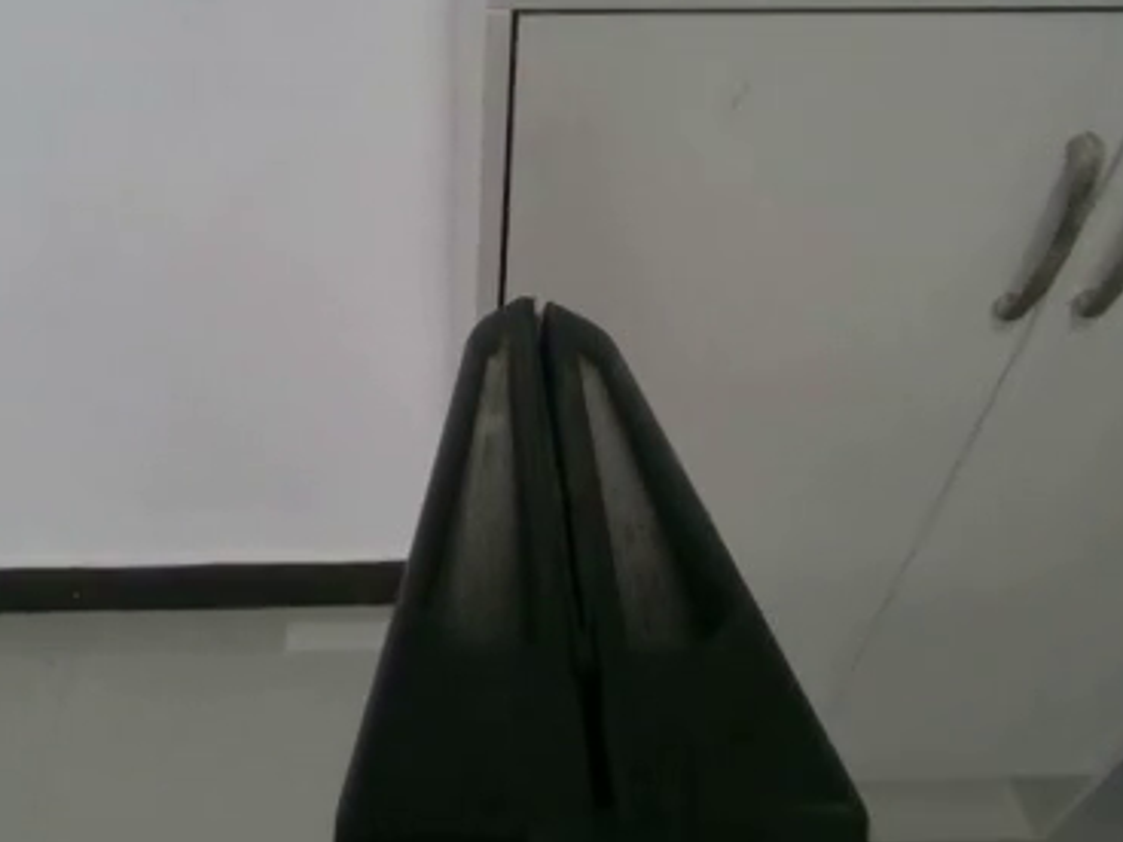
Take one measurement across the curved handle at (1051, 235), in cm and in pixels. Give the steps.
Actual size: about 7.4 cm
Edges: (1012, 319), (1098, 137)
Size in the image = sqrt((1098 - 1012)^2 + (319 - 137)^2) = 201 px
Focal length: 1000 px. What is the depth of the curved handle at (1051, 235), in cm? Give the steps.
Distance = focal length * actual size / size in the image = 1000 * 7.4 / 201 = 36.8 cm
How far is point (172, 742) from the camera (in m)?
0.793
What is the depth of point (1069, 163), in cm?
34.3
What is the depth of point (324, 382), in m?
0.705
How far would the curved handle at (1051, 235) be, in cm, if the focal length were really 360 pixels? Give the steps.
Distance = focal length * actual size / size in the image = 360 * 7.4 / 201 = 13.3 cm
